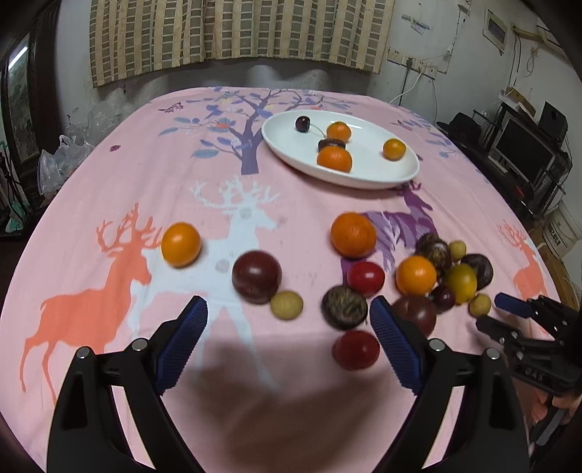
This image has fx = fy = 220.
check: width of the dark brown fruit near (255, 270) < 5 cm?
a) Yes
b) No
a
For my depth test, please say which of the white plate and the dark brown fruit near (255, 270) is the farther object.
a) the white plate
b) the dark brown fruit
a
